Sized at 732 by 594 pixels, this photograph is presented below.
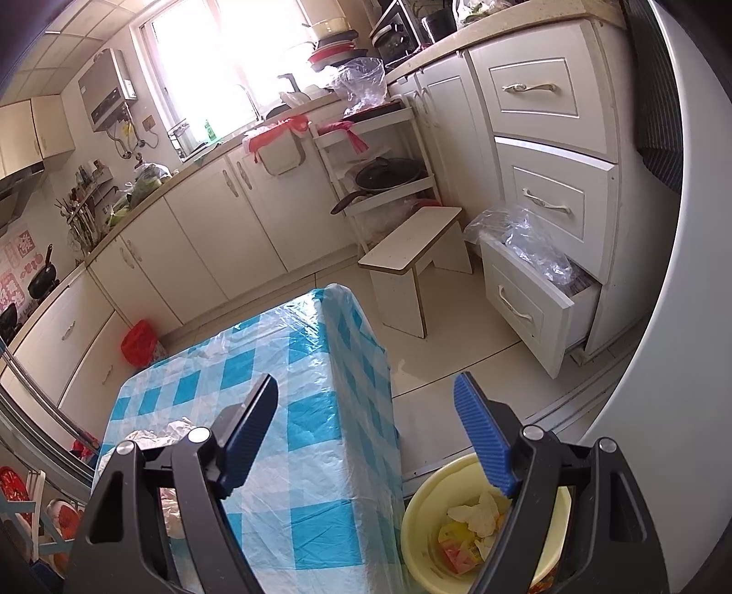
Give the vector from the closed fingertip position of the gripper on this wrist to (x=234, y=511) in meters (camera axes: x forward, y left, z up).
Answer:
(0.057, 0.123, -0.153)

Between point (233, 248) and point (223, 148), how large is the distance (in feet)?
1.575

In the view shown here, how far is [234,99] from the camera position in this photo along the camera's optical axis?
1.191 metres

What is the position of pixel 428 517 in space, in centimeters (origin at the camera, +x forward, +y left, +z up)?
(31.4, -9.0, -30.3)

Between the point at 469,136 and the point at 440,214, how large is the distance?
309 millimetres

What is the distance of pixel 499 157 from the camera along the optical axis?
0.528 meters

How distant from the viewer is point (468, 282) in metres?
0.963

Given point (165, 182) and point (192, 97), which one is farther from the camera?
point (192, 97)

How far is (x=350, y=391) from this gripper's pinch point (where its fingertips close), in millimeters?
222

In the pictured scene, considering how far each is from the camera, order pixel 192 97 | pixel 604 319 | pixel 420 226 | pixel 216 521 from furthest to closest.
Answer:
pixel 192 97 → pixel 420 226 → pixel 604 319 → pixel 216 521

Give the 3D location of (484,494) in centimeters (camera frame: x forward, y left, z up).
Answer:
(33.9, -18.5, -29.4)

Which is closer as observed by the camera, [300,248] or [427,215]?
[427,215]

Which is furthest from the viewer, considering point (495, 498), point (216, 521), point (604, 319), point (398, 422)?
point (398, 422)

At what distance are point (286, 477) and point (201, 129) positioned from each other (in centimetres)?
193.3

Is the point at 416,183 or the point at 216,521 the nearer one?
the point at 216,521

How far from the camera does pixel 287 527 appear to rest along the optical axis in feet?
0.544

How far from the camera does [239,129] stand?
1309 mm

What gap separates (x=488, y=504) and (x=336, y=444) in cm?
31.7

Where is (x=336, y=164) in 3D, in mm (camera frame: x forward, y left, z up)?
(1009, 119, 560)

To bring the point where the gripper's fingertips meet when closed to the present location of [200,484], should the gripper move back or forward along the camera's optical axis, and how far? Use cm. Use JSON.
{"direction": "back", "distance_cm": 7.8}

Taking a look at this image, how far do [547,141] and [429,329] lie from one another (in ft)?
2.092

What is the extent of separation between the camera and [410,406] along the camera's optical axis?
68.6 cm

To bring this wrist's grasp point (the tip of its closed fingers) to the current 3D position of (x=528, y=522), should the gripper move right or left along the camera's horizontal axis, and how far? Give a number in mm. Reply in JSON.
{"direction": "right", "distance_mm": 34}

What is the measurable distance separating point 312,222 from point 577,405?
1206 mm

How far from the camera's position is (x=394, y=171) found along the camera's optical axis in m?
0.996

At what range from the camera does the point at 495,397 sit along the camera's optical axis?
0.612m

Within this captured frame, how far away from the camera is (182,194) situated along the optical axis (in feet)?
3.316
